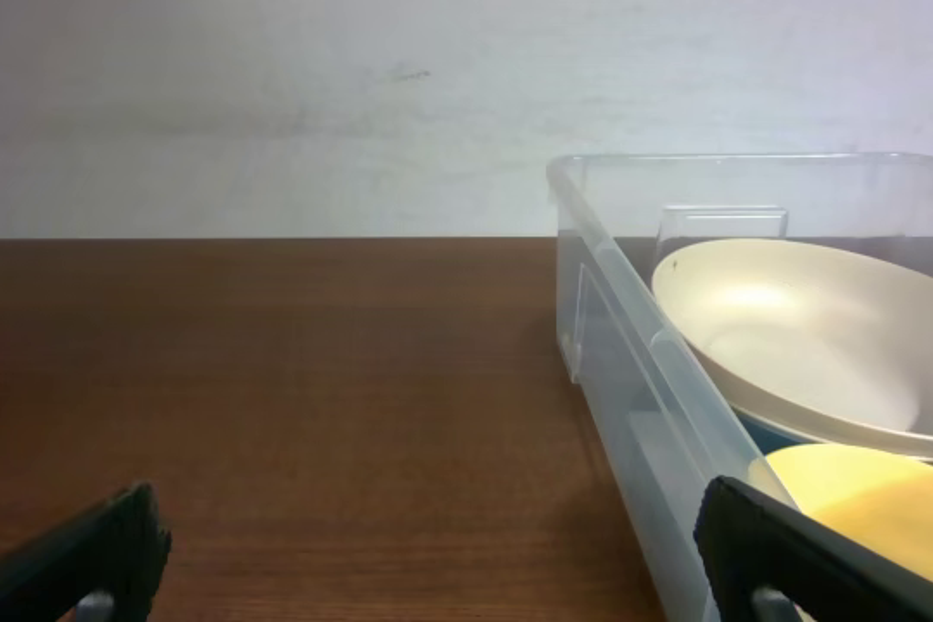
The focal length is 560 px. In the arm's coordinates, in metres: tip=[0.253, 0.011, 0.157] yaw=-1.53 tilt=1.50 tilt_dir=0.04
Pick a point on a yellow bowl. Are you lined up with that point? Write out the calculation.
Yellow bowl: at (895, 508)
Going straight down, the gripper lands: below the picture
Gap right in the picture ~ 0.198 m
Gap up in the picture ~ 0.099 m
Picture right, in the arm's axes = (cos(yaw), sin(yaw)) = (cos(-1.53), sin(-1.53)) = (0.041, -0.999)
Picture up, in the arm's axes = (-sin(yaw), cos(yaw)) = (0.999, 0.041)
Move = gap right * picture right + gap up * picture up = 0.198 * (0.041, -0.999) + 0.099 * (0.999, 0.041) = (0.107, -0.194) m
Target = tip + move = (0.253, 0.011) + (0.107, -0.194) = (0.360, -0.183) m
Length of the move = sqrt(0.107**2 + (-0.194)**2) = 0.222 m
Lined up (within 0.02 m)? 0.222 >= 0.02, so no
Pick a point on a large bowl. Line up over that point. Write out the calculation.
Large bowl: at (818, 329)
Going straight down, the gripper lands: below the picture
Gap right in the picture ~ 0.267 m
Gap up in the picture ~ 0.265 m
Picture right, in the arm's axes = (cos(yaw), sin(yaw)) = (cos(-1.53), sin(-1.53)) = (0.041, -0.999)
Picture up, in the arm's axes = (-sin(yaw), cos(yaw)) = (0.999, 0.041)
Move = gap right * picture right + gap up * picture up = 0.267 * (0.041, -0.999) + 0.265 * (0.999, 0.041) = (0.276, -0.256) m
Target = tip + move = (0.253, 0.011) + (0.276, -0.256) = (0.529, -0.245) m
Length of the move = sqrt(0.276**2 + (-0.256)**2) = 0.376 m
Lined up to begin with (within 0.02 m)? 0.376 >= 0.02, so no
